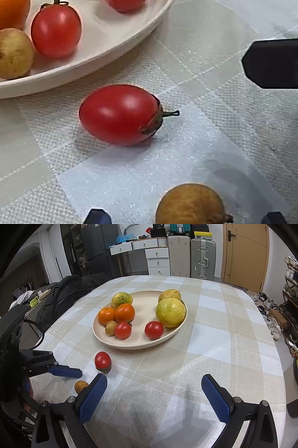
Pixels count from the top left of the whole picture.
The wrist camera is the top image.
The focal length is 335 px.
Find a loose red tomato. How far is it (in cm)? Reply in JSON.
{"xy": [120, 115], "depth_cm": 13.1}
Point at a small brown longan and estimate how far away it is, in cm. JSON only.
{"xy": [190, 217], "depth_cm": 11.1}
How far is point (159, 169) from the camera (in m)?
0.145
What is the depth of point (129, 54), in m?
0.185
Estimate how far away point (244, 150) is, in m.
0.155
